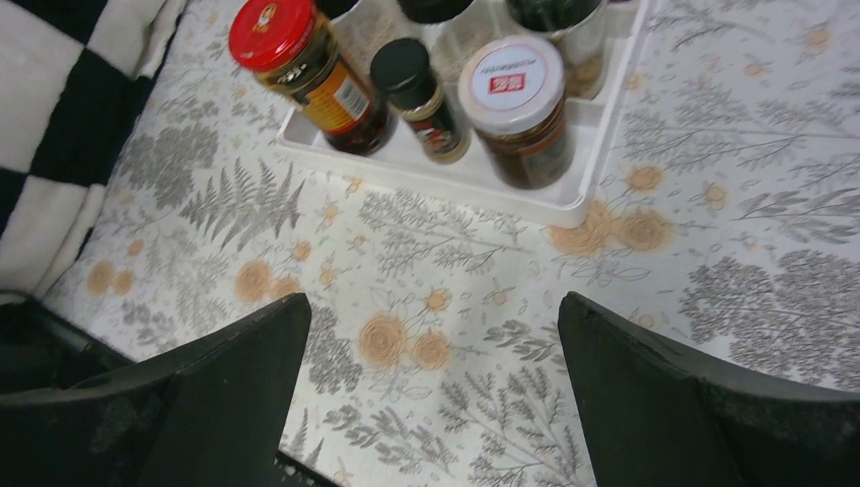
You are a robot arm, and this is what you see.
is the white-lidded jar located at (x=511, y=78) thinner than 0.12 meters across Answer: Yep.
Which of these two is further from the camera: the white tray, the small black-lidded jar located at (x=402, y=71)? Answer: Seen from the camera, of the white tray and the small black-lidded jar located at (x=402, y=71) the further one is the white tray.
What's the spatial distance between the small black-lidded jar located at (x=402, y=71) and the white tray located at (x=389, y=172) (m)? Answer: The distance from the small black-lidded jar located at (x=402, y=71) to the white tray located at (x=389, y=172) is 0.089 meters.
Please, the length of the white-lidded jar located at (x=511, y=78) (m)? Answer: The physical length of the white-lidded jar located at (x=511, y=78) comes to roughly 0.101 meters.
